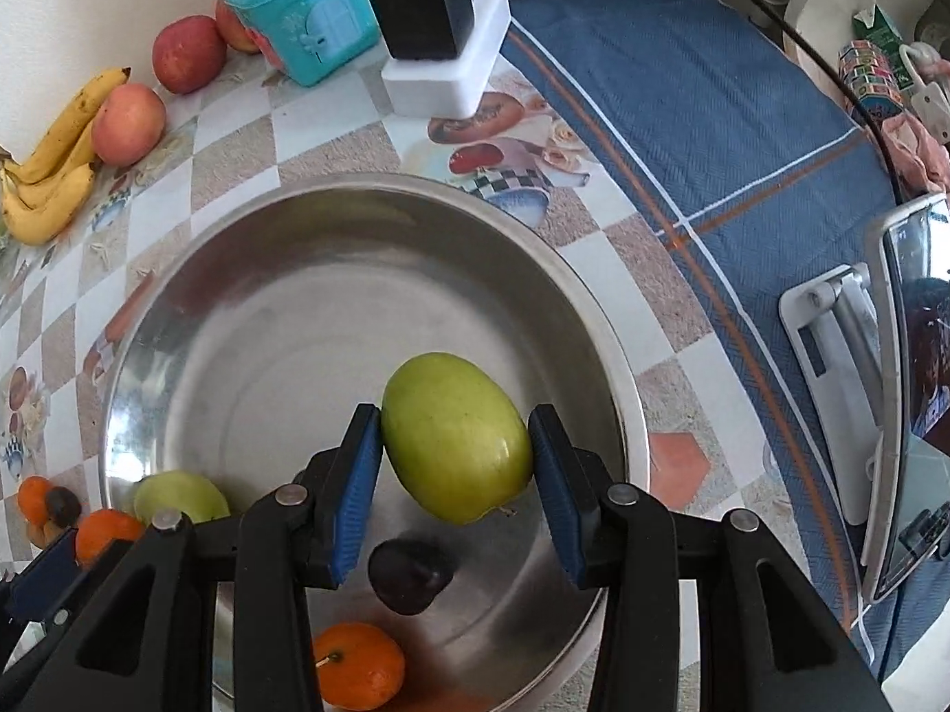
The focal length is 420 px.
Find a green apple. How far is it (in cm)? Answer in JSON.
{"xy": [460, 440], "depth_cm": 10.4}
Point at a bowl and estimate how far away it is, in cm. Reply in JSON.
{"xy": [385, 186], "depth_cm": 15.9}
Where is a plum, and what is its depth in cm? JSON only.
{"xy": [410, 574], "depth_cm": 11.6}
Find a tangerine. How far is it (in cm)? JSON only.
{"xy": [359, 665], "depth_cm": 10.0}
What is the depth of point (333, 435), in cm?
16.1
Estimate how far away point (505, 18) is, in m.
0.226
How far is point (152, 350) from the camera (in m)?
0.168
